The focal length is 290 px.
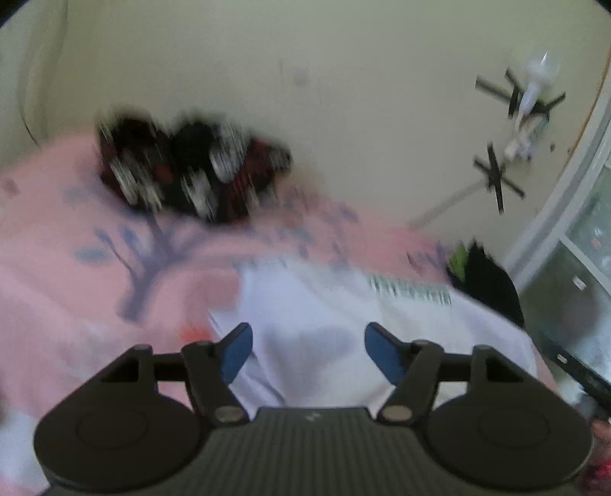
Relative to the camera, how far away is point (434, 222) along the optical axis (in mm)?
654

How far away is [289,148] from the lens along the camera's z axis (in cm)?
51.3

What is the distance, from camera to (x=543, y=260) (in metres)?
0.634

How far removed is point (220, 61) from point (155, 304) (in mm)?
418

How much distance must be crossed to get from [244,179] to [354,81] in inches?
11.30

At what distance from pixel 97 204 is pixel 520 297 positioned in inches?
39.49

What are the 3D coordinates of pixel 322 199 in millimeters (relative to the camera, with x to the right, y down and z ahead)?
(19, -129, 582)

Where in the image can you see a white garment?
(332,317)

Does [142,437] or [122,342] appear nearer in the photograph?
[142,437]

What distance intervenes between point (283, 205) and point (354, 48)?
12.63 inches

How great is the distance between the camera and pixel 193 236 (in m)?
0.320

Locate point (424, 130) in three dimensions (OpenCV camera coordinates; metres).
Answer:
(0.228, -0.268, 0.509)

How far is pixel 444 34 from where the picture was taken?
37.6 centimetres

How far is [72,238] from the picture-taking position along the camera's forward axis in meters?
0.224

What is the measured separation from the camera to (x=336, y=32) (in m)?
0.378

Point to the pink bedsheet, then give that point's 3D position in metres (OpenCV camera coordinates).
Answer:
[69, 275], at (-0.227, 0.013, 0.194)

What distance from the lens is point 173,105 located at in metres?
0.423

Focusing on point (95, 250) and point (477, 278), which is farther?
point (477, 278)
